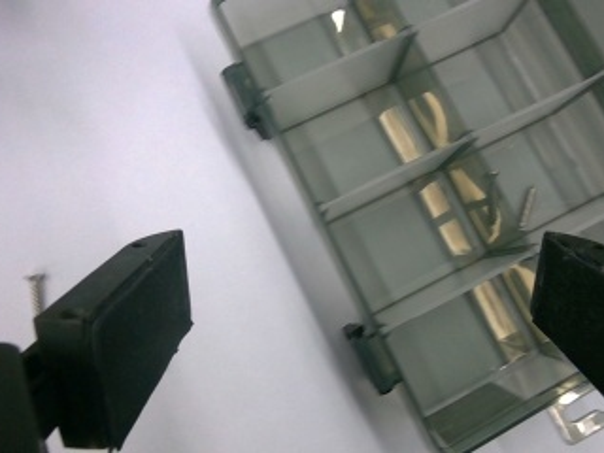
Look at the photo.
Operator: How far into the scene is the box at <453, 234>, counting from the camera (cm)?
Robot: 18.5 centimeters
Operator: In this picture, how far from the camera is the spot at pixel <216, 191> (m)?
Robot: 0.192 meters
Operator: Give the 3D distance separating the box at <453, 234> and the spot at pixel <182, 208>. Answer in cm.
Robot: 12.5 centimeters
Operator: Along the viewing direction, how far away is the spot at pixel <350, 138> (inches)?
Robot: 7.6 inches
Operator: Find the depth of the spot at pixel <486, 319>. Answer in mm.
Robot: 180 millimeters
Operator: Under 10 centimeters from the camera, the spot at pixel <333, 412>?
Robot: No
